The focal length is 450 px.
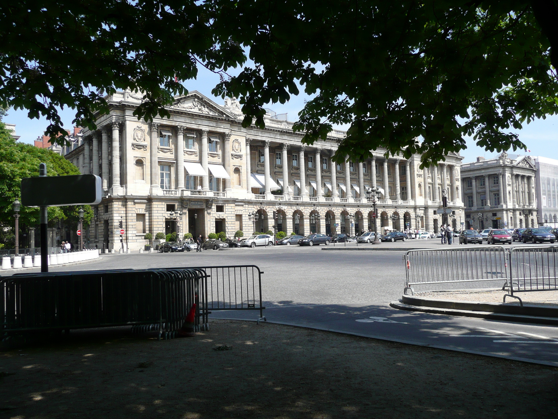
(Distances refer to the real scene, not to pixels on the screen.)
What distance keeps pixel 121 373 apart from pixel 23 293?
8.75 ft

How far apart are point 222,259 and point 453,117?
2523 cm

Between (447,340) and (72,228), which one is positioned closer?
(447,340)

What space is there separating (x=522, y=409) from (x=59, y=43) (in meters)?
8.50

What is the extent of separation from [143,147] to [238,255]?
2988 centimetres

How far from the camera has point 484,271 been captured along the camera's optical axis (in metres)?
13.5

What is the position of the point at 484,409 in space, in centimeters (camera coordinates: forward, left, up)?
(426, -195, -189)

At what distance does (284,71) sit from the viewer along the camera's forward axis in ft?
22.1

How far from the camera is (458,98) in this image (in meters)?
6.56

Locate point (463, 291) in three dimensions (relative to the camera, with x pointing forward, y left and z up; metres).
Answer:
(12.41, -5.08, -2.25)

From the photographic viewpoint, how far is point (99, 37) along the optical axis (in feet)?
26.9

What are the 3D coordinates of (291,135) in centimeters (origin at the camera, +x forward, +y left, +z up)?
(7656, -211, 1260)

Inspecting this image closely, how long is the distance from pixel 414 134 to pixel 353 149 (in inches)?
46.8

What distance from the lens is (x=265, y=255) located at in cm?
3634

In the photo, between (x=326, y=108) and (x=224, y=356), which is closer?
(x=224, y=356)

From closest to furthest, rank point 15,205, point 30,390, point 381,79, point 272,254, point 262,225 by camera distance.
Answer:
point 30,390, point 381,79, point 15,205, point 272,254, point 262,225

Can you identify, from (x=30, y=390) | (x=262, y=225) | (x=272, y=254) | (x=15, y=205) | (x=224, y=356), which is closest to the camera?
(x=30, y=390)

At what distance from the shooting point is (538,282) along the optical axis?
11750mm

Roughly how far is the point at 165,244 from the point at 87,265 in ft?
73.6

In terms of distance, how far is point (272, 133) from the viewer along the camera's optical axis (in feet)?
246

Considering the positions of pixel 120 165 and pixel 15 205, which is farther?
pixel 120 165

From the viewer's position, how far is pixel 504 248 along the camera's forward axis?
11.0 m

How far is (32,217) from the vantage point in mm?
42000
